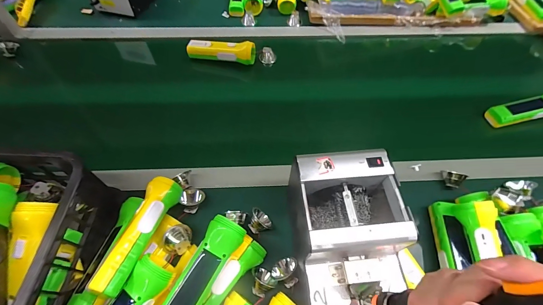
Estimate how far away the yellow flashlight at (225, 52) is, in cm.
66.0
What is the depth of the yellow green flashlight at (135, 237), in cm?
37.1
